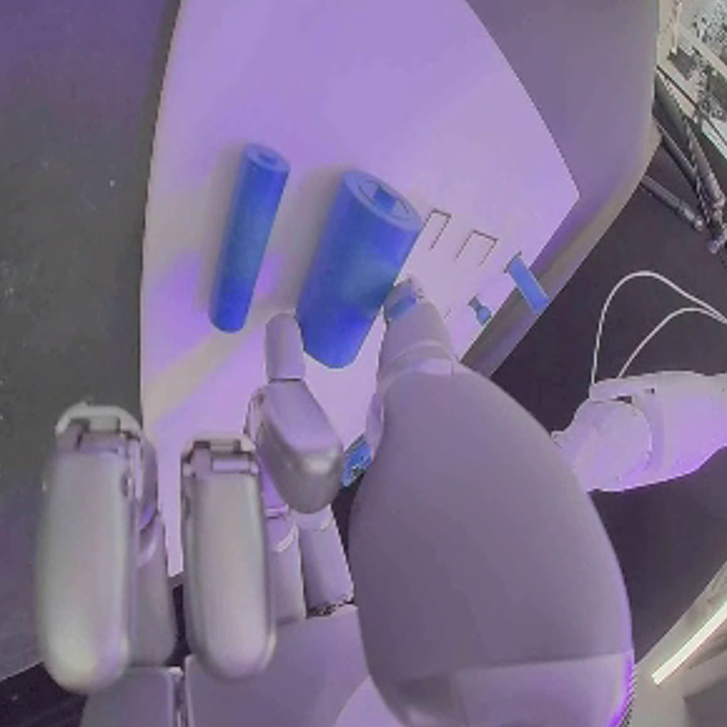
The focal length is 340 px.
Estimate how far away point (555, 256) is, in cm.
41.2
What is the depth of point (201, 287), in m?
0.106
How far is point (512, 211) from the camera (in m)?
0.216
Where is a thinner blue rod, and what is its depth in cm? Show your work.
Position in the image: (249, 234)
Edges: (223, 331), (268, 151)
Size in pixels = sqrt((268 - 223)^2 + (331 - 151)^2) = 186 px
Actual size: about 4.9 cm
Distance = focal length * actual size / size in pixels = 340 * 4.9 / 186 = 9.0 cm
